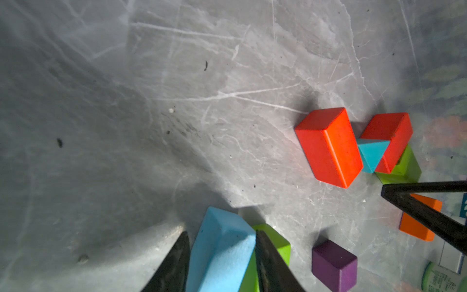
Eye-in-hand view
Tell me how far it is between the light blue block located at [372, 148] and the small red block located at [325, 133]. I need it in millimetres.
around 67 mm
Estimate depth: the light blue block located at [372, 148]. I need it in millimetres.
around 151 mm
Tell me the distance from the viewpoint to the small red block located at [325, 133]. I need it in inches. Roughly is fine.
around 5 in
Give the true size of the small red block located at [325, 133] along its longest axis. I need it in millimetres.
around 67 mm
